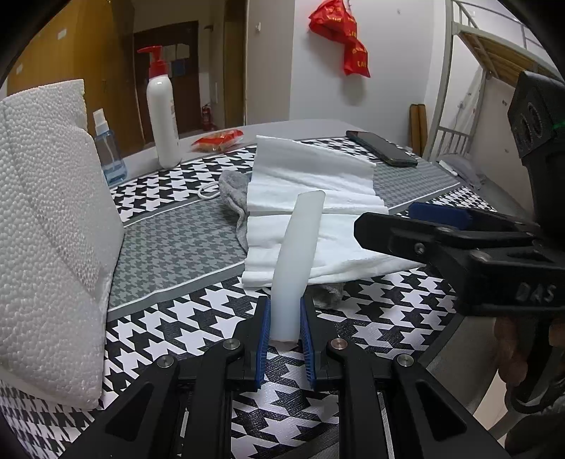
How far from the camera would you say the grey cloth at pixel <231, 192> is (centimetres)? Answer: roughly 18.2 centimetres
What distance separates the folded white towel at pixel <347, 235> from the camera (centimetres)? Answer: roughly 15.6 centimetres
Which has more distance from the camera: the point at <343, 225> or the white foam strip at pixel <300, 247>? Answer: the point at <343, 225>
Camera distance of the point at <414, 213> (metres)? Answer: roughly 0.165 metres
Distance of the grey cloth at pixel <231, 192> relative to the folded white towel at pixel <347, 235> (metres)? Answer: roughly 0.102 metres
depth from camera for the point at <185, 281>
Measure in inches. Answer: roughly 5.7 inches
